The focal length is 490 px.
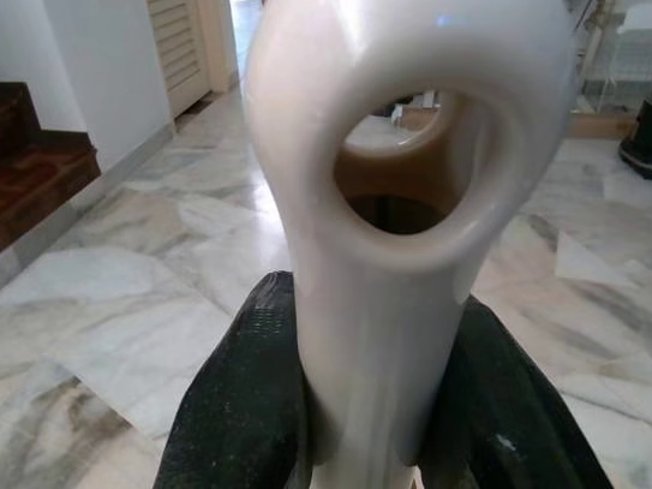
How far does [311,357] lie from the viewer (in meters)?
0.063

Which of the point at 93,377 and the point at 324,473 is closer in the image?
the point at 324,473

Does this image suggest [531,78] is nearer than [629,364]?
Yes

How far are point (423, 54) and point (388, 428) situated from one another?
0.051 m

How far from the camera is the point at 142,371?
3.606 feet

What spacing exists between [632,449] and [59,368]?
1.211 metres

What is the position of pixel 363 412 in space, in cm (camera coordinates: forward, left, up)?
(6.5, -0.5, -2.2)

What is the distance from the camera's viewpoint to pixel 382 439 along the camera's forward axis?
2.76 inches

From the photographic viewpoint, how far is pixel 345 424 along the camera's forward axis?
0.067 metres

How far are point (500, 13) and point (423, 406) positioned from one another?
5.3 centimetres

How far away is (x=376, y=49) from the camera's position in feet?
0.206

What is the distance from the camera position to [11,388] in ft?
3.504

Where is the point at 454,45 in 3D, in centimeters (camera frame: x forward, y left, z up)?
(6.3, -1.6, 2.5)

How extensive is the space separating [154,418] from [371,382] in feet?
3.457

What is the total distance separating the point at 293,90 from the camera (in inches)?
2.72

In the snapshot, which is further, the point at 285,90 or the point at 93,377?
the point at 93,377

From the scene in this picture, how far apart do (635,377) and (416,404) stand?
1.211 m

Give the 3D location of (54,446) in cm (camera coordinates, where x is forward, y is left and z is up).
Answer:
(94.7, 53.5, -39.8)

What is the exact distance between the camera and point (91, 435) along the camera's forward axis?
3.156 feet

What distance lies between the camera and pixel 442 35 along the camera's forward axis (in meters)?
0.062
